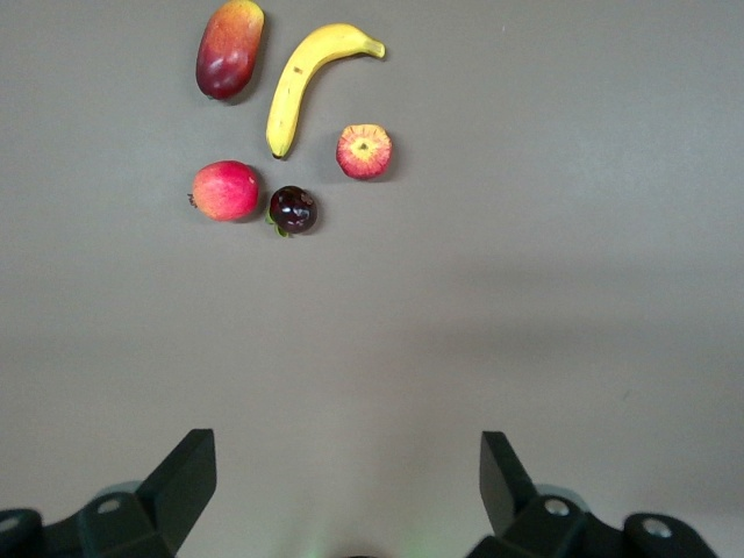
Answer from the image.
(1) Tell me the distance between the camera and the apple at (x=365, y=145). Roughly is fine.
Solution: About 53 cm.
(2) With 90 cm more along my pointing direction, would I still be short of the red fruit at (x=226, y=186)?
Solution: No.
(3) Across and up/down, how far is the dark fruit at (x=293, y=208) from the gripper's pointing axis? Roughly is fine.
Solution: 9 cm to the left and 12 cm up.
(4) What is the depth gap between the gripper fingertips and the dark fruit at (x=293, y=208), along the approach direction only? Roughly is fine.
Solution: About 40 cm.
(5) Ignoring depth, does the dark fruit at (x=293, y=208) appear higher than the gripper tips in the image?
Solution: Yes.
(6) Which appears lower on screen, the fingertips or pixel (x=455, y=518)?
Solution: Pixel (x=455, y=518).
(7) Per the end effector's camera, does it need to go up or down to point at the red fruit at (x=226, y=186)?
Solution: Up.
